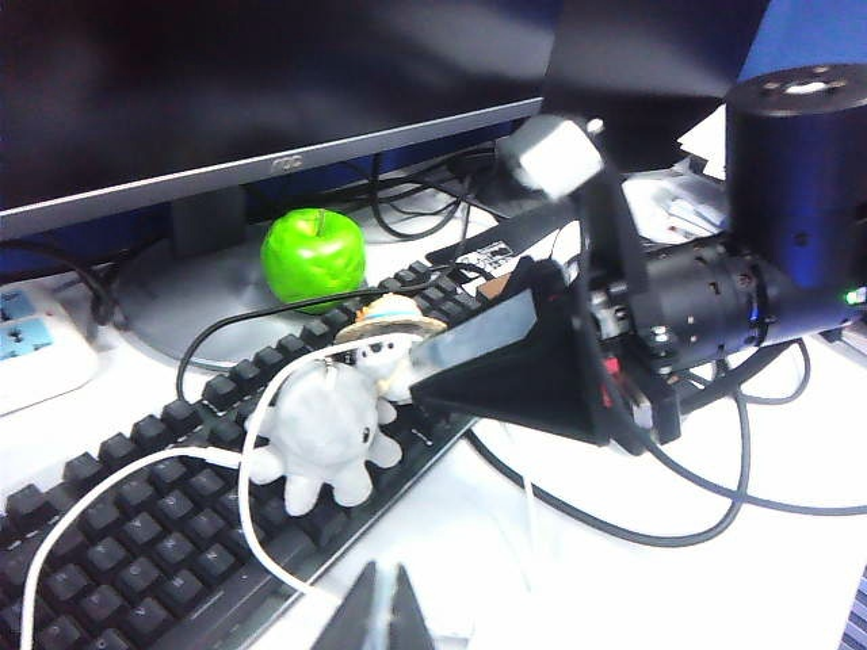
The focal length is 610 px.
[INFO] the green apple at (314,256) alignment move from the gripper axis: left by 9.1 cm, then down by 9.7 cm
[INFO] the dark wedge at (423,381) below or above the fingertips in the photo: above
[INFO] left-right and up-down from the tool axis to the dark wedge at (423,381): left by 0.3 cm, then down by 8.1 cm
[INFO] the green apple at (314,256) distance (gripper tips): 38.5 cm
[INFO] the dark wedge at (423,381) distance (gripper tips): 19.0 cm
